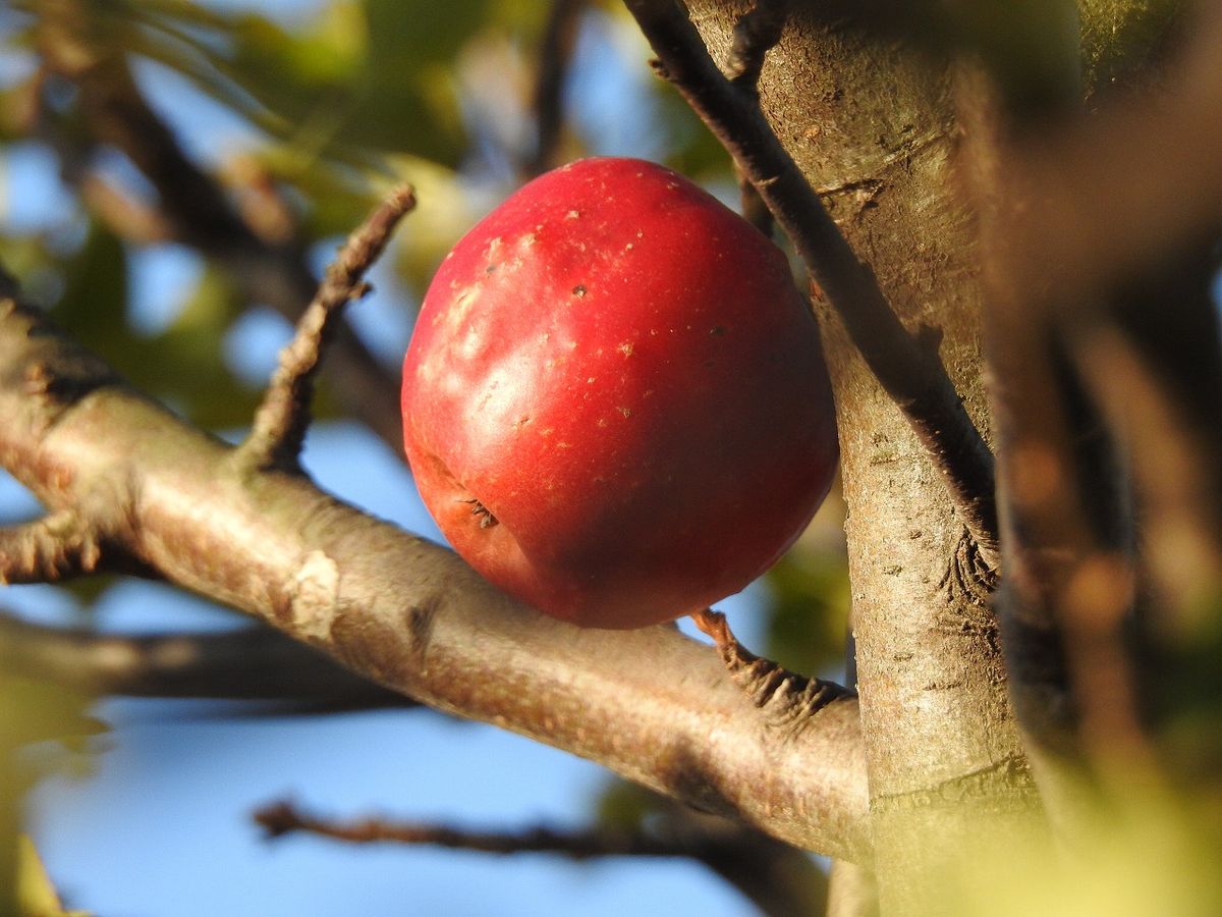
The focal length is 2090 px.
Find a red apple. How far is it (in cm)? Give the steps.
Pixel: (616, 397)
Endpoints: (572, 166), (660, 617)
Span in pixels = √((660 - 572)² + (617 - 166)²) = 460 px
Actual span ≈ 7.0 cm
Depth = focal length · actual span / span in pixels = 2090 · 7.0 / 460 = 31.8 cm
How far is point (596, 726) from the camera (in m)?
0.342
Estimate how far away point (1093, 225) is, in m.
0.179
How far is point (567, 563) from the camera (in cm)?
32.2
